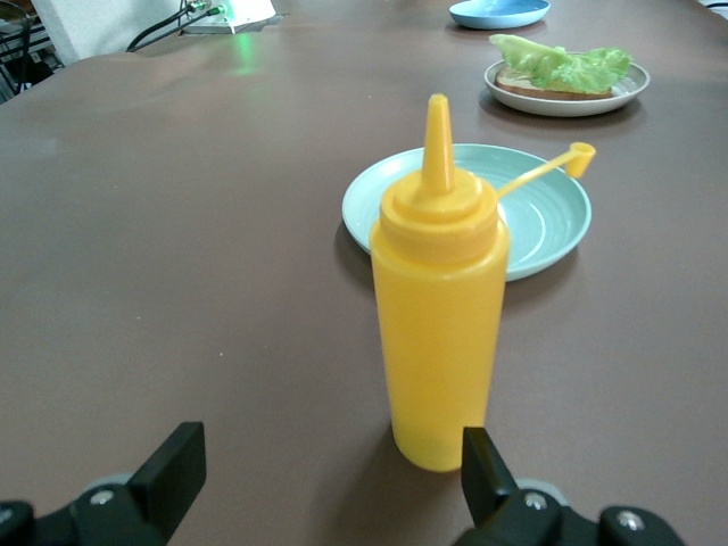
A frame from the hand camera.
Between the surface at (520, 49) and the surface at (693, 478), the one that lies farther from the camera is the surface at (520, 49).
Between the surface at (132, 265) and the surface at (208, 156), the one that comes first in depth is the surface at (132, 265).
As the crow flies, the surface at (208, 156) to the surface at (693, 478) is 52.7 cm.
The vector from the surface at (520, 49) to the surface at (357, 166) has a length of 28.7 cm.
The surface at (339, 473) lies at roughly 22.5 cm from the camera.
